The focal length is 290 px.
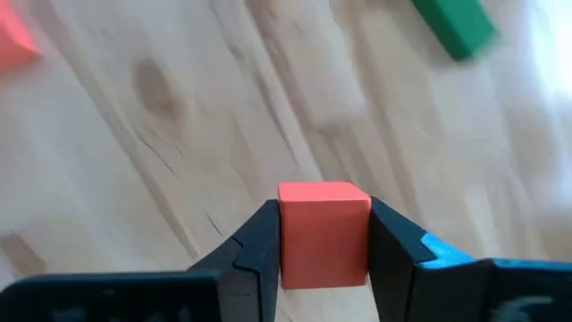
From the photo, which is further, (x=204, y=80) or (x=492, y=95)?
(x=492, y=95)

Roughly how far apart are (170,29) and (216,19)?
2.6 cm

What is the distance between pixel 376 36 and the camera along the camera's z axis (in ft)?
0.583

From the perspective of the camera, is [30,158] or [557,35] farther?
[557,35]

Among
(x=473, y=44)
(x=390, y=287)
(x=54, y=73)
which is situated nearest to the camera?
(x=390, y=287)

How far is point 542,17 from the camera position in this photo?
0.196 metres

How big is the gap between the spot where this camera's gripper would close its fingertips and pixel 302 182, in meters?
0.074

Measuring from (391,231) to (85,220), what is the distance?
0.168 meters

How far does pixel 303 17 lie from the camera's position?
0.168m

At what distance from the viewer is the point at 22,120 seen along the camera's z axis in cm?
15.1

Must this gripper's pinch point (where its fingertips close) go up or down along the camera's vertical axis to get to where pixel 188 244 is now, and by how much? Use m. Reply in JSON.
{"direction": "down", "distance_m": 0.032}

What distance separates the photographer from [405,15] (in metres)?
0.179

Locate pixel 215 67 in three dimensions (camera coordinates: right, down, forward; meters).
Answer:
(-0.043, -0.053, 0.164)

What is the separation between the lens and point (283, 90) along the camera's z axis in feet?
0.567

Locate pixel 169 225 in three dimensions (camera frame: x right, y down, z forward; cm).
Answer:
(-7.3, 3.8, 17.2)

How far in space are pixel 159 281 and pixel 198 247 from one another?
0.152 metres

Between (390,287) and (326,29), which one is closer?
(390,287)

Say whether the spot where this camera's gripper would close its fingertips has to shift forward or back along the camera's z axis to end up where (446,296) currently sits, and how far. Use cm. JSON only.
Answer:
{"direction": "back", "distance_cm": 5.6}

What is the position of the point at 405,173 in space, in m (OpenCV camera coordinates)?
(0.076, 0.008, 0.195)

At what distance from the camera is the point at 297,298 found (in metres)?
0.195

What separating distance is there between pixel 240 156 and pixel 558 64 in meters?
0.229

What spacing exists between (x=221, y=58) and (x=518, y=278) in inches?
6.35

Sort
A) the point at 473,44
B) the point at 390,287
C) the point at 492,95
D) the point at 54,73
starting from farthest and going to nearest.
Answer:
1. the point at 492,95
2. the point at 473,44
3. the point at 54,73
4. the point at 390,287

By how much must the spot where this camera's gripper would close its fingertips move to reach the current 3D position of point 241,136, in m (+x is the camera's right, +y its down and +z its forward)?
(-0.041, -0.033, 0.063)

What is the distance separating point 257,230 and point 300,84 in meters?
0.115

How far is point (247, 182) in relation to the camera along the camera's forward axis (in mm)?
177

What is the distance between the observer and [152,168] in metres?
0.166
